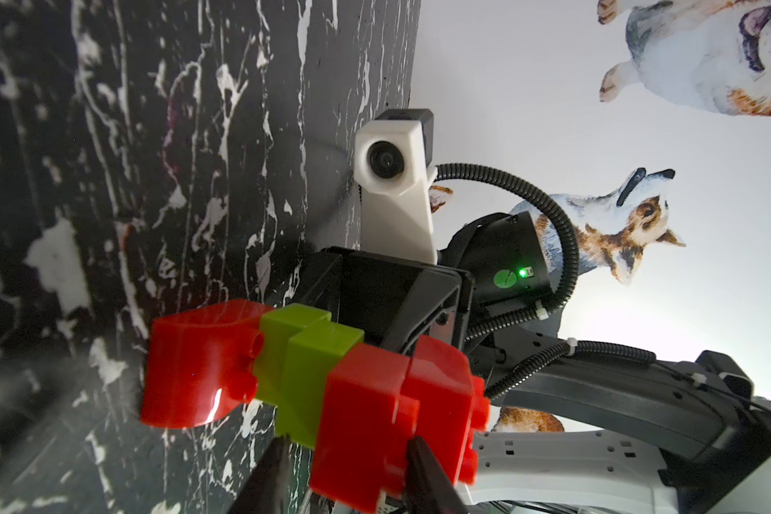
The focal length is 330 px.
Lining up the fingers on the lime green brick at (317, 348) means moving them 0.4 inches to the left and 0.8 inches up.
The forward offset of the lime green brick at (317, 348) from the gripper's fingertips along the approach axis is 0.7 inches.
